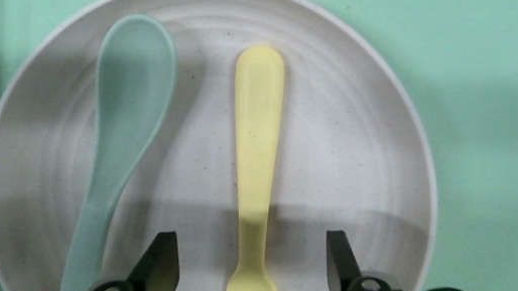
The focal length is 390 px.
How far is the fork located at [256, 165] from the end effector fingertips? (in meters) Something like 0.036 m.
How far in front of the end effector tip, along its axis, is the plate located at [356, 125]? (in meters) About 0.025 m along the axis.
need to line the fingers up with the plate located at [356, 125], which way, left or right? Pretty sure it's right.
